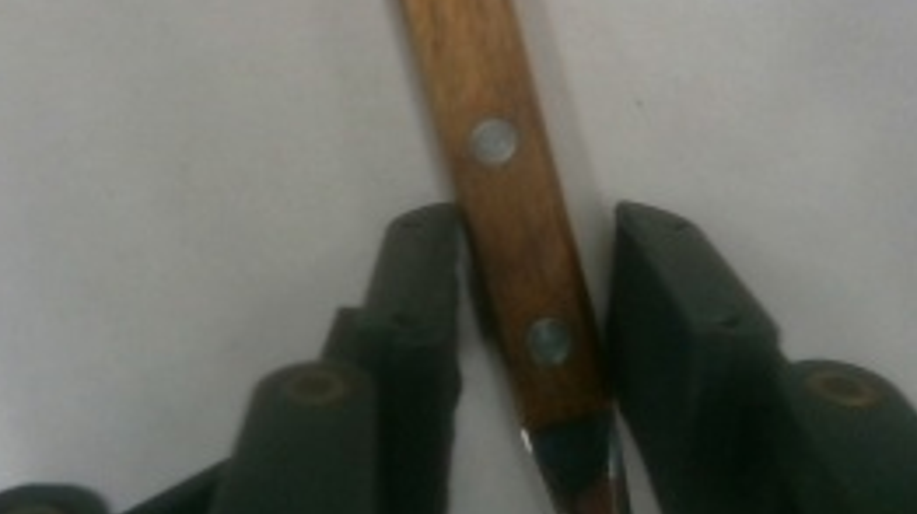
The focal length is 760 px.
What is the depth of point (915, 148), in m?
0.111
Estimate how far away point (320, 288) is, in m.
0.116
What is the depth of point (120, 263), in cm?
11.8
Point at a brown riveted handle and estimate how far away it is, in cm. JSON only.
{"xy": [537, 291], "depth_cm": 9.1}
